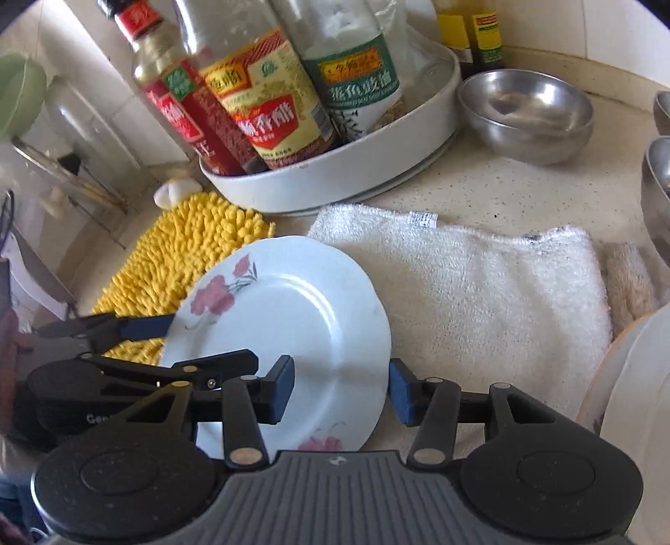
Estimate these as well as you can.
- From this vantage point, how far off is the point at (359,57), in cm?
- Approx. 16.4 centimetres
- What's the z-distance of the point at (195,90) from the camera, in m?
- Approx. 0.180 metres
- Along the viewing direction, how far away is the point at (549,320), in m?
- Approx. 0.137 metres
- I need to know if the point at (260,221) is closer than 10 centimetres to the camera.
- No
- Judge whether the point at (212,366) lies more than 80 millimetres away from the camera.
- Yes
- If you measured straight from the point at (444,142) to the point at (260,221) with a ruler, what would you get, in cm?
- Approx. 17.2 centimetres
